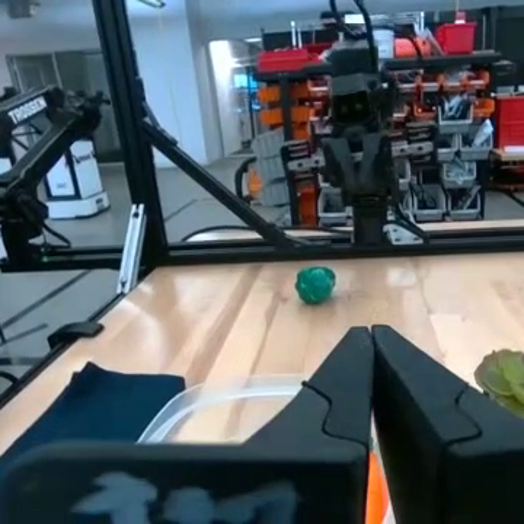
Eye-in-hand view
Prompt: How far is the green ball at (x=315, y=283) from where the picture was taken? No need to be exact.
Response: 0.59 m.

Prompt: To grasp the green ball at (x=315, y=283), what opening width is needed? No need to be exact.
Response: 0.05 m.

